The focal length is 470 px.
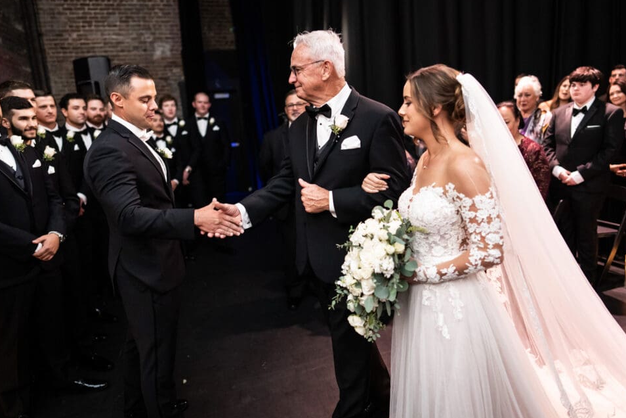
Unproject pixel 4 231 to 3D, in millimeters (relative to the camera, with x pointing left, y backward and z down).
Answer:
(1615, -2498, 119)

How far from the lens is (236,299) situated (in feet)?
15.0

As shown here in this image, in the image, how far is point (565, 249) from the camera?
2.07 meters

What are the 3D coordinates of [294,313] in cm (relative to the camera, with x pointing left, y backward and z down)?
(16, -413, 91)

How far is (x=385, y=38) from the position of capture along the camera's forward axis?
18.2ft

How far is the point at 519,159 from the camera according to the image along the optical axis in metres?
1.98

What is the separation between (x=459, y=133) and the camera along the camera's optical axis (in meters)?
2.21

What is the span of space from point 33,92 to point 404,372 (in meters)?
3.28

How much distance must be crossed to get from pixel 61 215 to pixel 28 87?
1120mm

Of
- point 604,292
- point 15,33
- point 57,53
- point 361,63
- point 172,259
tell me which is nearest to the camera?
point 172,259

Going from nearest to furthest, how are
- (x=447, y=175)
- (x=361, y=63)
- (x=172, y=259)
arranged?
(x=447, y=175) → (x=172, y=259) → (x=361, y=63)

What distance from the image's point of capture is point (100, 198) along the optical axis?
2.15 meters

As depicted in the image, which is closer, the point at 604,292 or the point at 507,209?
the point at 507,209

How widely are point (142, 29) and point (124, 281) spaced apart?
8.05 m

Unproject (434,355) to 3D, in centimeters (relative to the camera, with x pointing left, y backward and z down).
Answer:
(-47, -185, 57)

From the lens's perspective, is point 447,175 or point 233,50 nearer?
point 447,175

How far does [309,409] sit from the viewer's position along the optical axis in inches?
107

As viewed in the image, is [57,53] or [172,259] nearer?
[172,259]

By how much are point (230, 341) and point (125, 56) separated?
7.14 metres

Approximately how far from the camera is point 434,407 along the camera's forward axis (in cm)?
183

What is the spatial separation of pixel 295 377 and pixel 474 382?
1544 mm

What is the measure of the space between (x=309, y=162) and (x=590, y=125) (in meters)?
3.02

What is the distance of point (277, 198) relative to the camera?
2541mm
